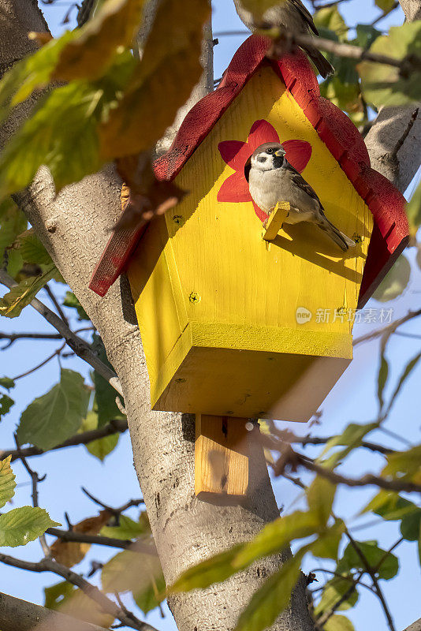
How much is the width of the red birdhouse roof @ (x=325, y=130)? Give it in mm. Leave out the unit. 233
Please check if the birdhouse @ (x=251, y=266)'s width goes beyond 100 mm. Yes.
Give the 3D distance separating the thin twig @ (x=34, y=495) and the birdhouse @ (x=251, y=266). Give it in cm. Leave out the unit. 43.1
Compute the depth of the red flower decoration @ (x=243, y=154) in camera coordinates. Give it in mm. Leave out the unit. 1008
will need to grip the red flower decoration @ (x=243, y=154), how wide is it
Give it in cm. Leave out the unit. 9.3
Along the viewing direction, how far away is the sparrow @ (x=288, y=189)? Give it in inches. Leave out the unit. 37.5
